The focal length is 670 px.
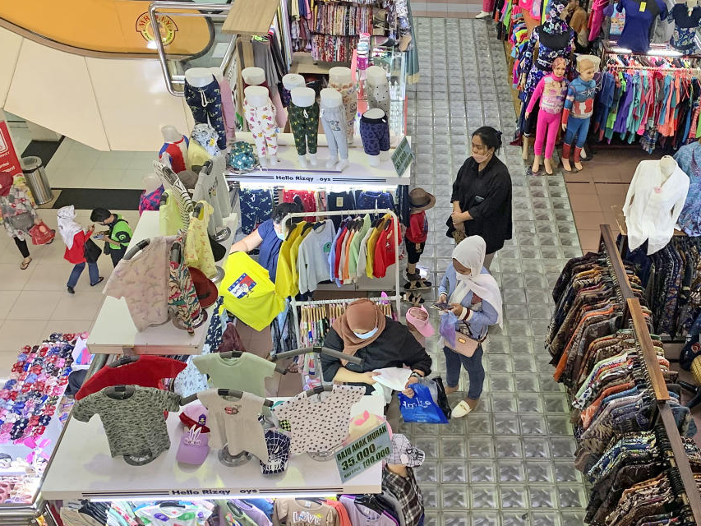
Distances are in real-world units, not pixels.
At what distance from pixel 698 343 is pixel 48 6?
784 cm

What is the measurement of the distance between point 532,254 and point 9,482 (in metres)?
5.60

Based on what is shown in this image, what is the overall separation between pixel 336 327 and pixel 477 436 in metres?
1.78

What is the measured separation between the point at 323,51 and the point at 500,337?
4.98 meters

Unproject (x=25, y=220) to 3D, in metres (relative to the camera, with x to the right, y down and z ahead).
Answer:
(-4.15, -0.54, 8.64)

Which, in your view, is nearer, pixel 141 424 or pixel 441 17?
pixel 141 424

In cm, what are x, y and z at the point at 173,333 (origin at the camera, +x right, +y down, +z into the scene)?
(-94, 37, 358)

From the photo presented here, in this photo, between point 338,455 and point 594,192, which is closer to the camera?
point 338,455

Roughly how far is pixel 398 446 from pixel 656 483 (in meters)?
1.53

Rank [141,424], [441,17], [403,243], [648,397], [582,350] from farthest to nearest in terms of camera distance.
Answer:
[441,17]
[403,243]
[582,350]
[648,397]
[141,424]

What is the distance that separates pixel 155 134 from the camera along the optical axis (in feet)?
28.0

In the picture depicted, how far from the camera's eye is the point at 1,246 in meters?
9.20

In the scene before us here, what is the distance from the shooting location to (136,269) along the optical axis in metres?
3.39

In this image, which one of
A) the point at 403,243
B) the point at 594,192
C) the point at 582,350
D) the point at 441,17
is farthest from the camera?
the point at 441,17

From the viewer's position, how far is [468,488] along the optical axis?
516 cm

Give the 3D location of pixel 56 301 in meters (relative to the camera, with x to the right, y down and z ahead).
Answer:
(-3.58, 0.47, 8.23)

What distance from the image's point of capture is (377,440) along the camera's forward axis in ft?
10.3

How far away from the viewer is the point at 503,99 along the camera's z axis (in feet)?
32.9

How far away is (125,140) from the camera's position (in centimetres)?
864

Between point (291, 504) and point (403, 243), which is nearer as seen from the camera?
point (291, 504)

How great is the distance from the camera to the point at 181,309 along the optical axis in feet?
11.4

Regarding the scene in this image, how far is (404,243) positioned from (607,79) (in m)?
3.48

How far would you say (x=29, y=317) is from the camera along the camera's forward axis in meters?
7.98
